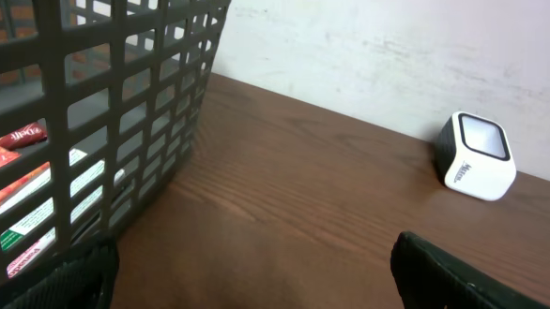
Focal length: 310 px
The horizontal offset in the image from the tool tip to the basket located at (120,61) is 6.7 cm to the left.
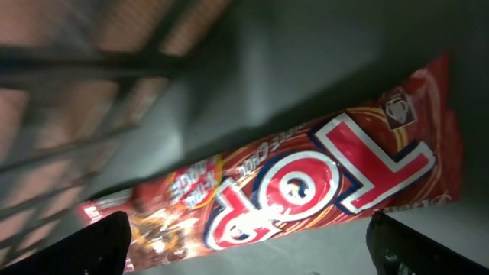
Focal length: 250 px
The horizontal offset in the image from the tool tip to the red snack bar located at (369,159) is 4.5 cm to the right.
